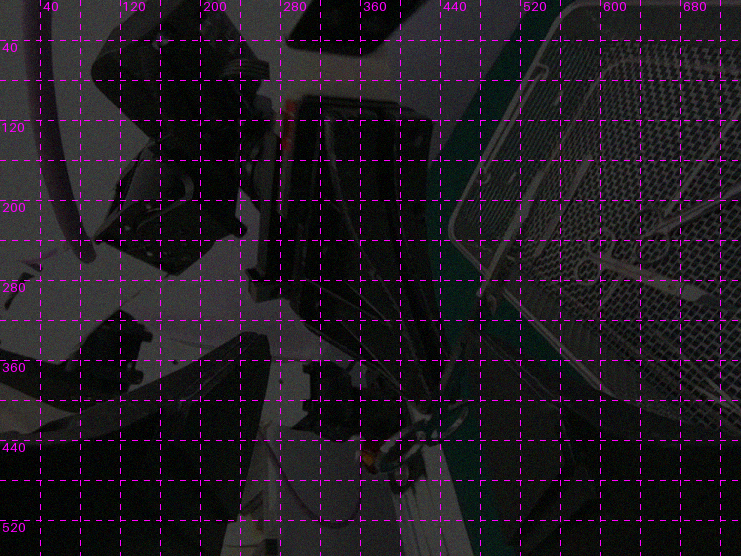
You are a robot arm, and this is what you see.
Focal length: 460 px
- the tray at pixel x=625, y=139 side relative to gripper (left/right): right
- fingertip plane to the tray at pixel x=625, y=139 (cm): 26.7
